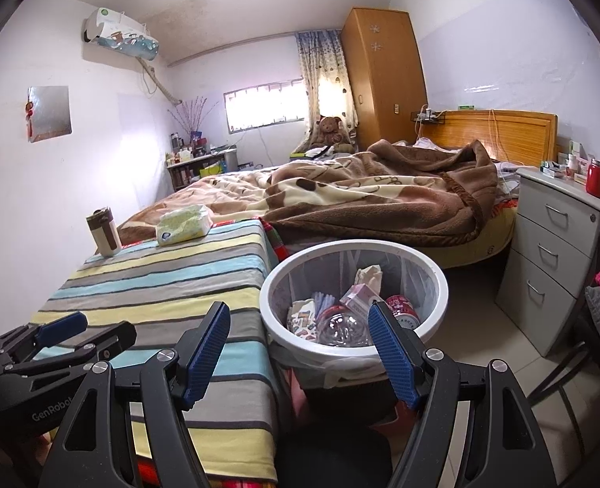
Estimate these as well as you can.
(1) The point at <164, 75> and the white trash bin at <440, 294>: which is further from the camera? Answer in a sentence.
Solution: In this photo, of the point at <164, 75> and the white trash bin at <440, 294>, the more distant one is the point at <164, 75>.
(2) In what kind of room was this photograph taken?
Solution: The photograph was taken in a bedroom.
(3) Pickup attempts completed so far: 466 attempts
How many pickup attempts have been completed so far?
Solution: A total of 466 pickup attempts have been completed so far.
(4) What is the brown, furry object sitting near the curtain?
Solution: A teddy bear
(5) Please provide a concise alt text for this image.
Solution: Black gripper jaws with blue pads are positioned before a lined waste bin, with an unmade bed and a striped cloth nearby.
